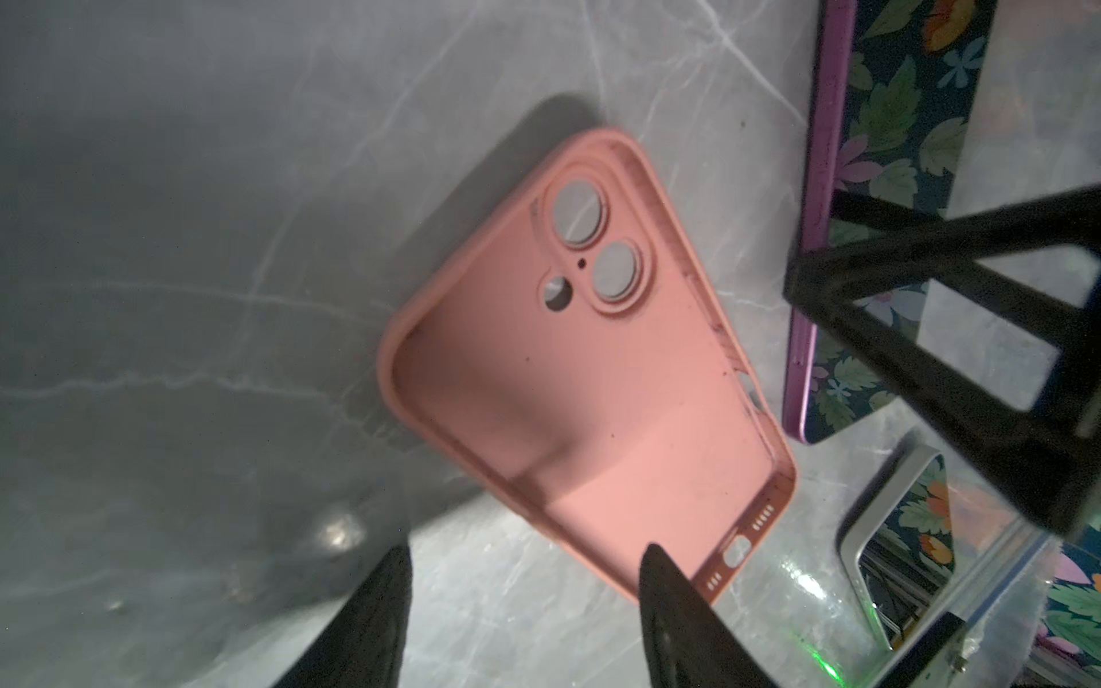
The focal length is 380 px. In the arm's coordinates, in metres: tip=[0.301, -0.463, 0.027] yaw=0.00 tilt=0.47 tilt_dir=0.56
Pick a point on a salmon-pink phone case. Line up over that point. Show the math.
Salmon-pink phone case: at (590, 405)
Spot straight below the gripper: (504, 532)
Gap right in the picture ≈ 0.024 m
Gap up in the picture ≈ 0.032 m
Picture right, in the arm's axes = (cos(yaw), sin(yaw)) = (cos(0.00), sin(0.00)) = (1.000, 0.000)
Picture up, in the arm's axes = (-sin(yaw), cos(yaw)) = (0.000, 1.000)
Move = gap right * picture right + gap up * picture up = 0.024 * (1.000, 0.000) + 0.032 * (0.000, 1.000) = (0.024, 0.032) m
Target = tip + move = (0.301, -0.463) + (0.024, 0.032) = (0.325, -0.431) m
Length of the move = sqrt(0.024^2 + 0.032^2) = 0.040 m
Lined up before moving (within 0.02 m)? 0.040 >= 0.02, so no
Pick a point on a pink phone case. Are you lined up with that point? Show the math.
Pink phone case: at (831, 104)
Spot straight below the gripper: (504, 532)
Gap right in the picture ≈ 0.094 m
Gap up in the picture ≈ 0.109 m
Picture right, in the arm's axes = (cos(yaw), sin(yaw)) = (cos(0.00), sin(0.00)) = (1.000, 0.000)
Picture up, in the arm's axes = (-sin(yaw), cos(yaw)) = (0.000, 1.000)
Move = gap right * picture right + gap up * picture up = 0.094 * (1.000, 0.000) + 0.109 * (0.000, 1.000) = (0.094, 0.109) m
Target = tip + move = (0.301, -0.463) + (0.094, 0.109) = (0.395, -0.354) m
Length of the move = sqrt(0.094^2 + 0.109^2) = 0.144 m
Lined up (within 0.02 m)? 0.144 >= 0.02, so no
